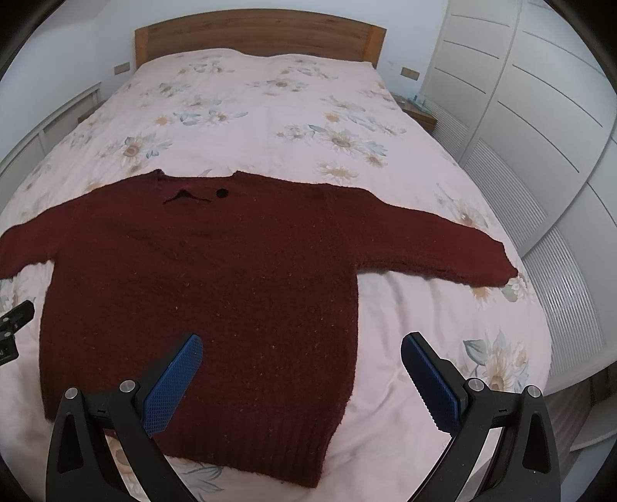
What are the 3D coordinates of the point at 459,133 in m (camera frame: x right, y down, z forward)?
(1.078, -0.900, 1.211)

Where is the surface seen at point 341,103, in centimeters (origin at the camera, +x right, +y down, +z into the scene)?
(15.5, -65.3, 80.5)

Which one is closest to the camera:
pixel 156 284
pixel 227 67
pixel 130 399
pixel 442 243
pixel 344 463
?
pixel 130 399

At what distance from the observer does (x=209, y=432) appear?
19.3cm

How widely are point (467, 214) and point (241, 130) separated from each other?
624 mm

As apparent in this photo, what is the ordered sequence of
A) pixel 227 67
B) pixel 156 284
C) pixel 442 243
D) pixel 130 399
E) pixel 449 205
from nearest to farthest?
1. pixel 130 399
2. pixel 156 284
3. pixel 442 243
4. pixel 449 205
5. pixel 227 67

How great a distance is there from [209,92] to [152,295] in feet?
2.977

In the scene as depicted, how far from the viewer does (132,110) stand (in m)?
0.643

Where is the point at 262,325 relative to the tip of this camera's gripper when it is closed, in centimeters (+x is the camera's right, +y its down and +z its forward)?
(-4.9, 3.7, 14.5)

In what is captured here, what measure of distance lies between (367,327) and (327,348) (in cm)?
6.4

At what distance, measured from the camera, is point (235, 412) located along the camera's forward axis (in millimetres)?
213

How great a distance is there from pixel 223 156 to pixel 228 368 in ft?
1.397

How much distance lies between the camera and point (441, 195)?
0.506 meters

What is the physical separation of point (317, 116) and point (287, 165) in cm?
35.1

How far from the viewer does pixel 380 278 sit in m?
0.340

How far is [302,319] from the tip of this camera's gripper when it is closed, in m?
0.158

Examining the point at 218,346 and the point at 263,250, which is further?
the point at 263,250

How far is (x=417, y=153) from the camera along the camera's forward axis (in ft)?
2.075

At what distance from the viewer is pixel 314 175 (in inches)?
18.00

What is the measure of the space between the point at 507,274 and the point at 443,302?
247mm

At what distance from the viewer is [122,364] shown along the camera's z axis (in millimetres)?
209

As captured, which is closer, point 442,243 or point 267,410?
point 267,410

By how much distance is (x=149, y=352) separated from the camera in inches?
8.96

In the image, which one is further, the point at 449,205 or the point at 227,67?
the point at 227,67

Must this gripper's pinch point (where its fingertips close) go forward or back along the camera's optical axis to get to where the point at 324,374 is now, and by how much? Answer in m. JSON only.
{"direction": "forward", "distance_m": 0.120}

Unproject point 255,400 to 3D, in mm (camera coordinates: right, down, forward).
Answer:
(-52, 147, 224)

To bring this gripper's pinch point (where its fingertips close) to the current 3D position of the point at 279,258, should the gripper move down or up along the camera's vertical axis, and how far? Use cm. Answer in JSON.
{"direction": "up", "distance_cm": 4.4}
